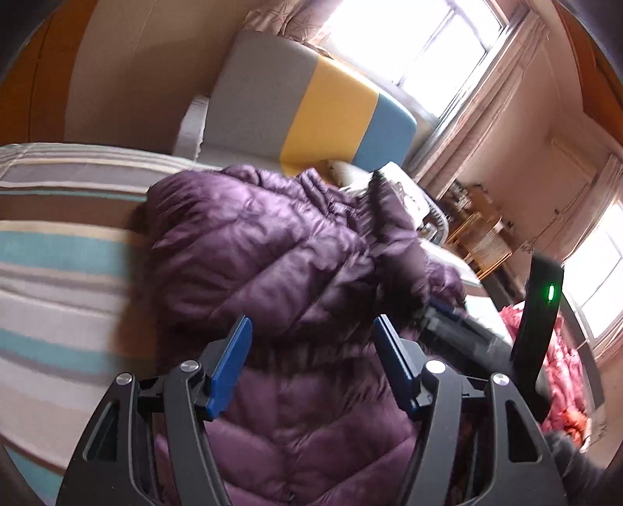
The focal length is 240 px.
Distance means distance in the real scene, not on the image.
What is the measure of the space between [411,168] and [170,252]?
179.4cm

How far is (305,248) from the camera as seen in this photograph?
19.8 cm

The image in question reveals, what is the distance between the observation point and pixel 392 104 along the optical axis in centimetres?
104.4

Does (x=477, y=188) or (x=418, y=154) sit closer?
(x=418, y=154)

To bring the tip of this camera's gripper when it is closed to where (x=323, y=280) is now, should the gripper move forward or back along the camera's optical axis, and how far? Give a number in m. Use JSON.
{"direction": "forward", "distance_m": 0.062}

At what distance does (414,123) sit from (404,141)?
0.465ft

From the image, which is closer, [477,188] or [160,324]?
[160,324]

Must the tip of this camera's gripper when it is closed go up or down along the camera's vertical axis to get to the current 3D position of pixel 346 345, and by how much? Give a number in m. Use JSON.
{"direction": "down", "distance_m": 0.041}

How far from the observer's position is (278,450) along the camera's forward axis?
0.12 m

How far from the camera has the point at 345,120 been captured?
100.0 centimetres

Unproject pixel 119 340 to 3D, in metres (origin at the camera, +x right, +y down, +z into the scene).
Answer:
(-0.144, 0.060, 0.130)

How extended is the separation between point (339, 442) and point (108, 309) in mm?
206

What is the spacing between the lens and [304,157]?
3.449 ft

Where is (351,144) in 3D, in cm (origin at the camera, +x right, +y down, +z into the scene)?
(20.1, -58.1, 109.5)

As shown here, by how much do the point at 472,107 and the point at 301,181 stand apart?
5.458 ft

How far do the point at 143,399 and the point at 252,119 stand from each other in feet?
3.37

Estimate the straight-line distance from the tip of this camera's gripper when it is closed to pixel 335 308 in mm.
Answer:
58

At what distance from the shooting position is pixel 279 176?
0.34 metres

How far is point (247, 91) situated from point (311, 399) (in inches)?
40.12

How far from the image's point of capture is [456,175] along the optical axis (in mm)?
1479

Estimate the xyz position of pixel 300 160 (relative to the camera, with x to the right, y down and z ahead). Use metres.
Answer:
(-0.049, -0.463, 1.052)

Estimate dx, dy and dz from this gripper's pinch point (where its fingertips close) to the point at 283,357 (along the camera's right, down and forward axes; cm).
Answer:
(-2.0, 3.9, 4.0)

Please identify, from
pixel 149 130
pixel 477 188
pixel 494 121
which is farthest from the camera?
pixel 477 188

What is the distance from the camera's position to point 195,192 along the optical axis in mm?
184

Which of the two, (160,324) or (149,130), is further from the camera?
(149,130)

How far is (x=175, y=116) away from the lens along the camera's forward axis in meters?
0.94

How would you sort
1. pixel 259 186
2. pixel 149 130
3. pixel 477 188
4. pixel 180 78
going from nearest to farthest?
pixel 259 186 < pixel 180 78 < pixel 149 130 < pixel 477 188
